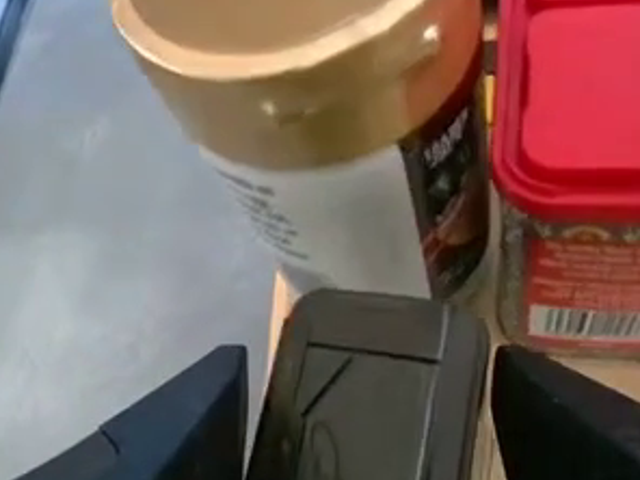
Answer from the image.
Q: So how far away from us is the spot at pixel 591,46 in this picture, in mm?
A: The camera is 120 mm from the spot at pixel 591,46.
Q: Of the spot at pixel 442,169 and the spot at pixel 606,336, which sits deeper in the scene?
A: The spot at pixel 606,336, it's more distant.
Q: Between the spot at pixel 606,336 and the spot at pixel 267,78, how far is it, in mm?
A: I get 105 mm.
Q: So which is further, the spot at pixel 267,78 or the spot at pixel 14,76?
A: The spot at pixel 14,76.
